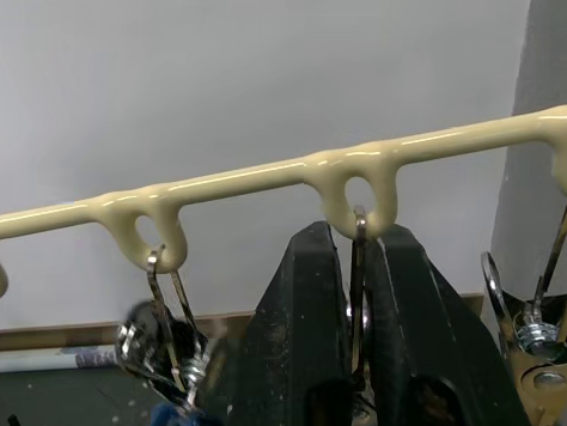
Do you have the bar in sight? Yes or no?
Yes.

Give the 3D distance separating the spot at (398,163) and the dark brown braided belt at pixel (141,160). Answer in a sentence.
I can't tell, because I don't see any dark brown braided belt.

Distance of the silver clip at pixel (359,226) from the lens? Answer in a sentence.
Along the camera's viewing axis, the silver clip at pixel (359,226) is 3.6 inches out.

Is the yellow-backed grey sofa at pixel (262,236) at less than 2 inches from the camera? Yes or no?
I can't spot any yellow-backed grey sofa.

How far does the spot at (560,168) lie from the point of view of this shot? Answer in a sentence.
Measured from the camera, the spot at (560,168) is 3.6 inches away.

